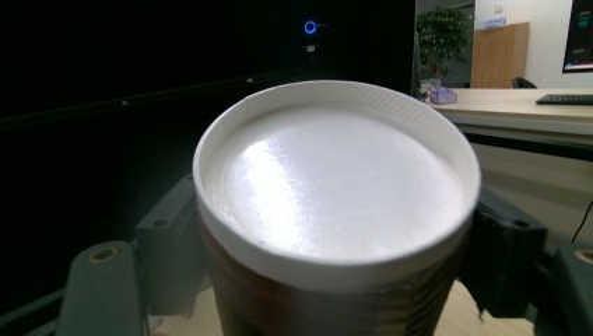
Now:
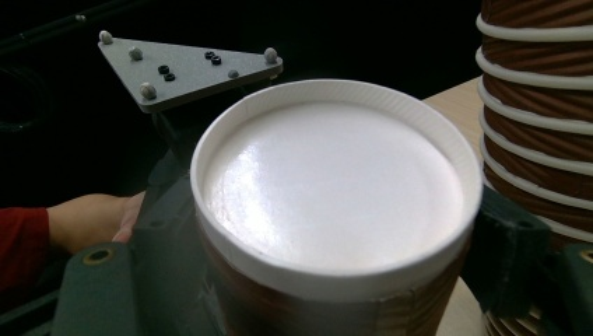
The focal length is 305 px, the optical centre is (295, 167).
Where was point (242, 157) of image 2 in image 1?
moved
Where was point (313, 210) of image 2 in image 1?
moved
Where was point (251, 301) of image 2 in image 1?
on the gripper
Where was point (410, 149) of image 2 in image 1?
moved
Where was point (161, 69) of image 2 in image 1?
out of view
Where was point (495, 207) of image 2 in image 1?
on the gripper
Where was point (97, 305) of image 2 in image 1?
on the gripper
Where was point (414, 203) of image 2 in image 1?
moved
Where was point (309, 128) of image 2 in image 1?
moved
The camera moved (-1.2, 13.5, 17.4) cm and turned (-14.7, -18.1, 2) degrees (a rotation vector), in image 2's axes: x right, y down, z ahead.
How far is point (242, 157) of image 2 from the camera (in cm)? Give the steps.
Match in image 1: it moved, so can't triangulate
Estimated depth: about 7.7 cm
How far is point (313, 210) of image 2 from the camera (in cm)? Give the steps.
Match in image 1: it moved, so can't triangulate
Estimated depth: about 6.6 cm
